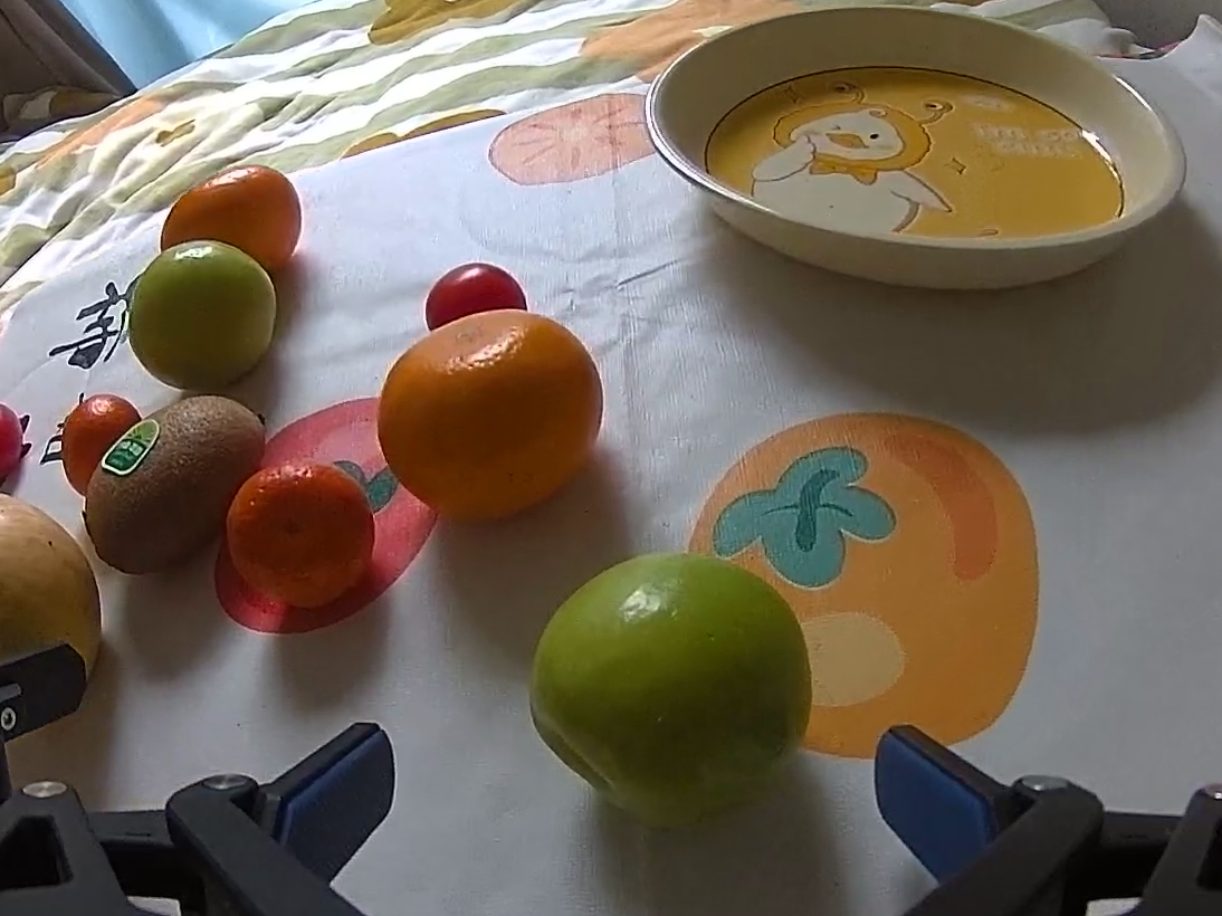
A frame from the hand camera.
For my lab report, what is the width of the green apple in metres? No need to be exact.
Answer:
0.05 metres
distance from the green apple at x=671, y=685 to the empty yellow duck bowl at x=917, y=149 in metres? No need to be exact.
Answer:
0.25 metres
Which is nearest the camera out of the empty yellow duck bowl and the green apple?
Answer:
the green apple
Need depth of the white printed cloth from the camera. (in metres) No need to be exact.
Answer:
0.22 metres
